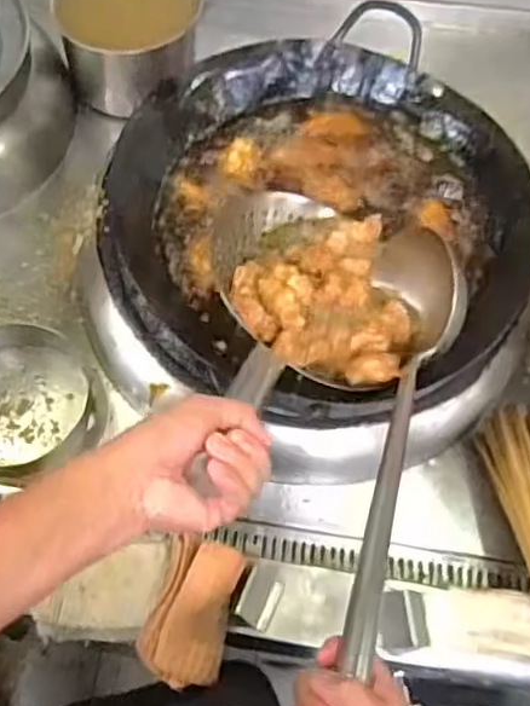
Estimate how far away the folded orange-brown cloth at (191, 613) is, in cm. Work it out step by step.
Endpoints: (209, 540), (169, 687)
True size ≈ 14.3 cm
Size in pixels = √((209 - 169)² + (687 - 540)²) = 152 px
Focal length ≈ 750 px
Distance from the camera = focal length · true size / size in pixels = 750 · 14.3 / 152 = 70.6 cm
